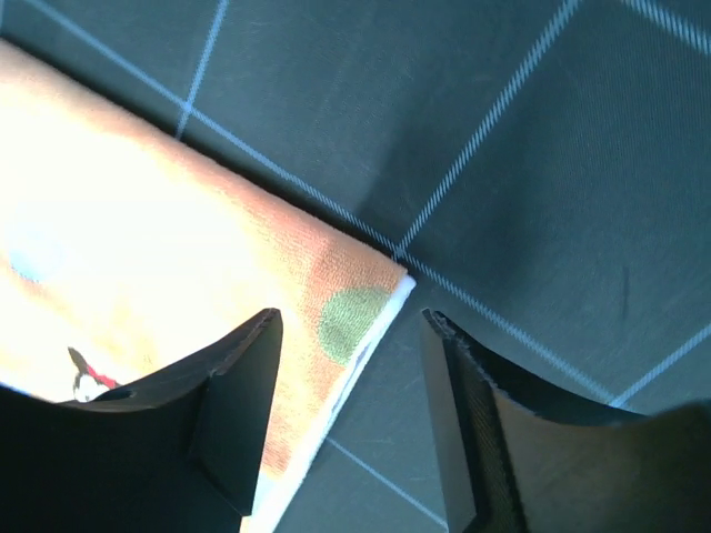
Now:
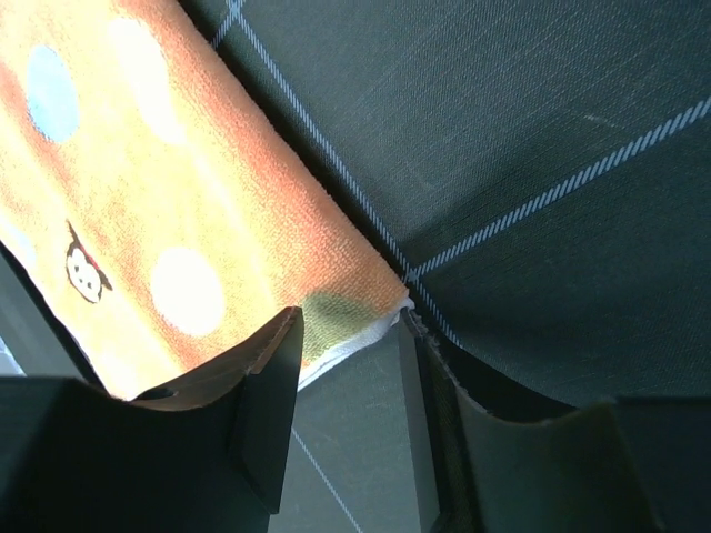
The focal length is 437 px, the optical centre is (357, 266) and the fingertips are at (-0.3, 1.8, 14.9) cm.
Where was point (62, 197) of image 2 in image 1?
[64, 326]
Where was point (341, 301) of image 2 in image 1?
[356, 292]
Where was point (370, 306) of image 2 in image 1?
[381, 288]
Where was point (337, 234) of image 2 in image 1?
[334, 240]
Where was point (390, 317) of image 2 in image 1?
[400, 293]
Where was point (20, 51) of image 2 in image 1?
out of view
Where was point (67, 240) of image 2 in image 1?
[72, 372]
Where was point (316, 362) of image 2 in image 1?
[350, 362]
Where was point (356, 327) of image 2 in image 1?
[375, 310]
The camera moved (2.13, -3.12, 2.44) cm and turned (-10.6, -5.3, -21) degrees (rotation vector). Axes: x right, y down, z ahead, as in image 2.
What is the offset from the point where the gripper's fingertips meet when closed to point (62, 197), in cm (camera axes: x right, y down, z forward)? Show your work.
Match in image 1: (64, 326)
Lens distortion: small
With the camera's turn undone = (64, 326) rotated by (10.6, 5.3, 21) degrees = (128, 148)
Shift in x = 128 - 62 = 66 px
Pixels from centre = 128 - 357 = -229 px
Depth = (focal length · move right - pixels from centre · move ahead) / shift = (437 · 2.13 - (-229) · 2.44) / 66 = (930.81 - (-558.76)) / 66 = 1489.57 / 66 = 22.6 cm
Right of the camera ≈ -15.5 cm
Down from the camera ≈ -3.6 cm
From the fingertips = (right, down, depth) - fingertips = (-15.5, -3.6, 22.6) - (-0.3, 1.8, 14.9) = (-15.2, -5.4, 7.7) cm
Between the fingers? no
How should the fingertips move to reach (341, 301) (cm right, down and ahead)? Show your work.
Match in image 1: (356, 292)
Lens distortion: small
With the camera's turn undone = (356, 292) rotated by (10.6, 5.3, 21) degrees = (401, 218)
Shift in y = 218 - 301 = -83 px
Pixels from centre = 218 - 266 = -48 px
Depth = (focal length · move down - pixels from centre · move ahead) / shift = (437 · (-3.12) - (-48) · 2.44) / (-83) = (-1363.44 - (-117.12)) / (-83) = -1246.32 / (-83) = 15.0 cm
Right of the camera = (x - centre x) · depth / focal length = (341 - 357) · 15.0 / 437 = -0.5 cm
Down from the camera = (y - centre y) · depth / focal length = (301 - 266) · 15.0 / 437 = 1.2 cm
From the fingertips = (right, down, depth) - fingertips = (-0.5, 1.2, 15.0) - (-0.3, 1.8, 14.9) = (-0.2, -0.6, 0.1) cm
Between the fingers? yes
